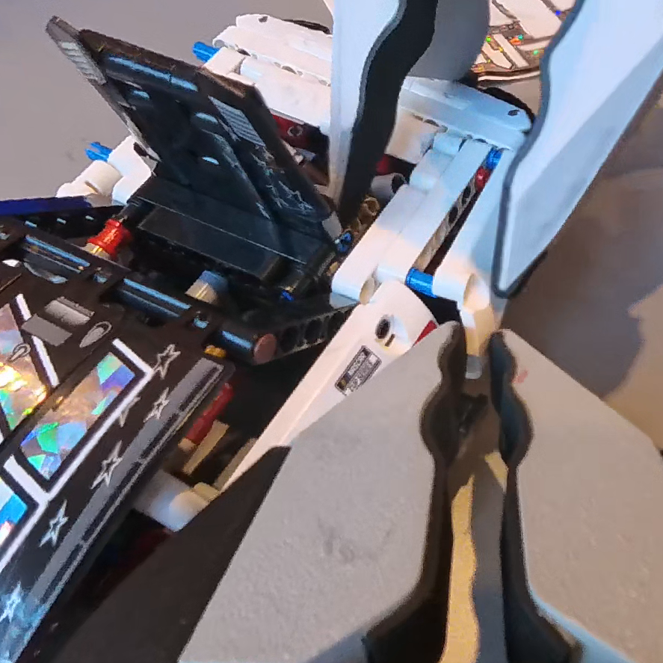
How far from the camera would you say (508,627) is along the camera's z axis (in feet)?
0.234

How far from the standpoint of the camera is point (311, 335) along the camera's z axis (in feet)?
0.459

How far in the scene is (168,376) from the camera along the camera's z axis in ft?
0.384

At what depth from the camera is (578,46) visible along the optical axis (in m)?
0.121

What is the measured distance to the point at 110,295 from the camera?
13.5cm

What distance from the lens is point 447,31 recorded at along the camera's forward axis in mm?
173

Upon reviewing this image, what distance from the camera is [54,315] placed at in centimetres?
12.9

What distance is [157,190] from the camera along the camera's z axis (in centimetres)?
17.0

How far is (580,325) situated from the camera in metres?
0.207
